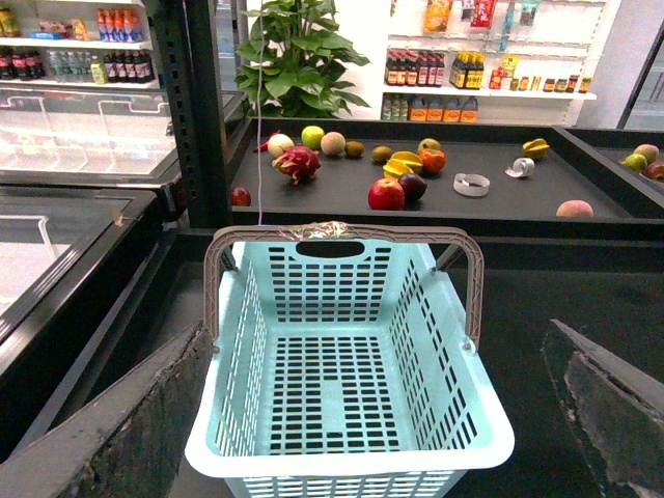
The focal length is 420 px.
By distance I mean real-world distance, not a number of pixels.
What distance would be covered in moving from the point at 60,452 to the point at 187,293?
80.2cm

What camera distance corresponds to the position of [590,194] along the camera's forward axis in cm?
128.7

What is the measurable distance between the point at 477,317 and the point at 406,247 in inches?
9.61

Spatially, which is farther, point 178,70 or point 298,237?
point 178,70

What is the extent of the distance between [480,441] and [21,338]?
20.63 inches

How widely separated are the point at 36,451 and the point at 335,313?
2.250ft

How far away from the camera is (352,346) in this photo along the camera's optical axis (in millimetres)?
718

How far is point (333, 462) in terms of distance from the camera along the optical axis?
342 mm

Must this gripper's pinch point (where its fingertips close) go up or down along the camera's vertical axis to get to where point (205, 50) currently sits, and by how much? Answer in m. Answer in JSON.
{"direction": "up", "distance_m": 0.383}

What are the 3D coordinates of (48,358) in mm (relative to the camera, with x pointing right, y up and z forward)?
(-354, -129, 512)

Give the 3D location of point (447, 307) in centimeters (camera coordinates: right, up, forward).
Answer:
(14.1, -6.4, 50.2)

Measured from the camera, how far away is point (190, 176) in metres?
0.829

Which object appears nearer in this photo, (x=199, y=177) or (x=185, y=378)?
(x=185, y=378)

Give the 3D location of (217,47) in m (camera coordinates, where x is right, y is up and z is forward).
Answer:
(-0.212, 0.384, 0.761)

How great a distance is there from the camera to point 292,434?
22.63 inches

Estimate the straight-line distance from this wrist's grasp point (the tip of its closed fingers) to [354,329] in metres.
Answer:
0.659

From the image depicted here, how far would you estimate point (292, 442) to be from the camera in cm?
56.3

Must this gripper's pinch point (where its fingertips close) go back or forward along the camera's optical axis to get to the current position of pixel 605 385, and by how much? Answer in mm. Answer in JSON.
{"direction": "back", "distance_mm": 23}

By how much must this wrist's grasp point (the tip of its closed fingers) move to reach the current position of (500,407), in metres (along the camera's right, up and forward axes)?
(0.150, -0.126, 0.289)

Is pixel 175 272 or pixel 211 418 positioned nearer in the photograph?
pixel 211 418

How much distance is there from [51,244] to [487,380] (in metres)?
0.828

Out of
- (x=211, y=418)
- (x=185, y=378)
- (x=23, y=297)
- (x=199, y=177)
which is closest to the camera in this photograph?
(x=185, y=378)

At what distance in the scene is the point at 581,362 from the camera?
8.5 centimetres

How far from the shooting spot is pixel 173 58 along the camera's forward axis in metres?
0.705

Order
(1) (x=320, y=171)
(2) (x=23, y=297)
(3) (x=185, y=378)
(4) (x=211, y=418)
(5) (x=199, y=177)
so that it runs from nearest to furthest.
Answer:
(3) (x=185, y=378)
(4) (x=211, y=418)
(2) (x=23, y=297)
(5) (x=199, y=177)
(1) (x=320, y=171)

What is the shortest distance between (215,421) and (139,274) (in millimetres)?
451

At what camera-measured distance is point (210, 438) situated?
1.204ft
